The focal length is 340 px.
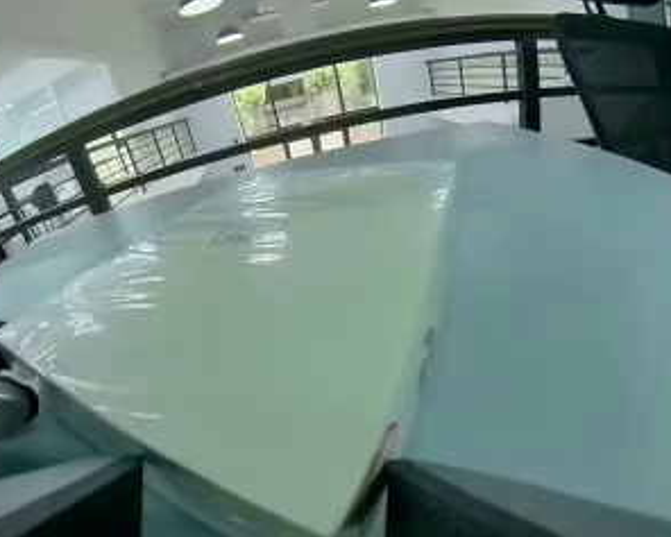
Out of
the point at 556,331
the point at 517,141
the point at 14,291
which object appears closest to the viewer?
the point at 556,331

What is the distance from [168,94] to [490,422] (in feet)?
3.365

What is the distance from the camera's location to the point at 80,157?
2.756 feet

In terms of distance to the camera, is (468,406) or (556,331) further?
(556,331)

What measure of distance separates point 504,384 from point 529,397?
0.57 inches

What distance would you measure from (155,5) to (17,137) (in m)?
3.226

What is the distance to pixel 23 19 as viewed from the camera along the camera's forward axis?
2.120 meters

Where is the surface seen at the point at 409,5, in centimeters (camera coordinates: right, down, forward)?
(169.4, -524.4, 609.8)

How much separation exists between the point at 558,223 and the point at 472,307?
0.546 feet

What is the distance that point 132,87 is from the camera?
447.2 centimetres

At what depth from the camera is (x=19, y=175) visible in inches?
31.92

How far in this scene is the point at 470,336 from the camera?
0.202 m

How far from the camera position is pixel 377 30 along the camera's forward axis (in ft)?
2.826

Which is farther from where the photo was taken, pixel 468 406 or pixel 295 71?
pixel 295 71

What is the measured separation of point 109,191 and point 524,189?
1.094 meters

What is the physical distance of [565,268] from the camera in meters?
0.248

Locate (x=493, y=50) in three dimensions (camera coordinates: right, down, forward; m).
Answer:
(2.766, -3.609, 5.215)

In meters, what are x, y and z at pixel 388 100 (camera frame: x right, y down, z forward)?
(1.296, -3.768, 7.488)

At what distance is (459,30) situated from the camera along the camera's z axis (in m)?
0.882

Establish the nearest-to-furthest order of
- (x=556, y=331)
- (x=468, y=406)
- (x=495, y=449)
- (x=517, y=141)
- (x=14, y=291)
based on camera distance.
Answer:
(x=495, y=449) → (x=468, y=406) → (x=556, y=331) → (x=14, y=291) → (x=517, y=141)

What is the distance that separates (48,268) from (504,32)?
1.309 metres

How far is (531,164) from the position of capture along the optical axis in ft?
1.590

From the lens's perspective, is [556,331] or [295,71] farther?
[295,71]
